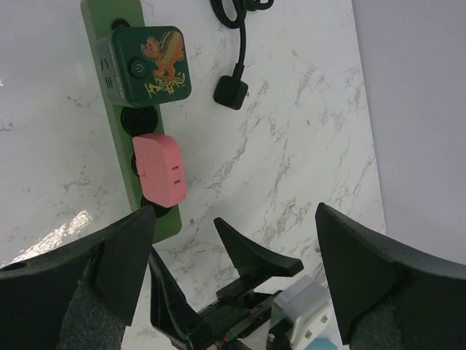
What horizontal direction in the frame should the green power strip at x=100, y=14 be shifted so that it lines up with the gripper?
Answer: right
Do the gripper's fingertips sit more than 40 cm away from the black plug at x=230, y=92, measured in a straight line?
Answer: no
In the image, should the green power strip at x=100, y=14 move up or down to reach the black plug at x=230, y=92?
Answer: down
